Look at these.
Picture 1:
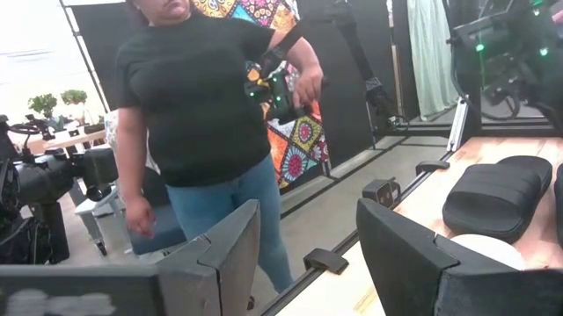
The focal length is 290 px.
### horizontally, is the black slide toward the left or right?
right

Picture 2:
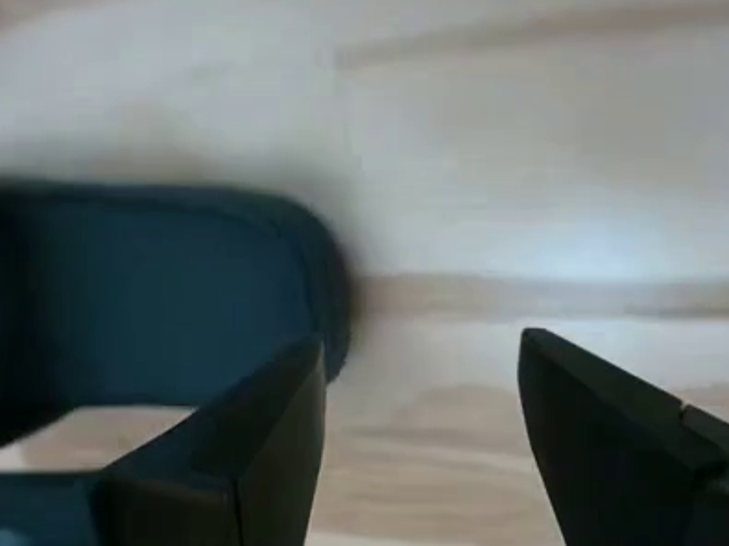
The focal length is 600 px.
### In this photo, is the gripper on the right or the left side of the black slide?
right

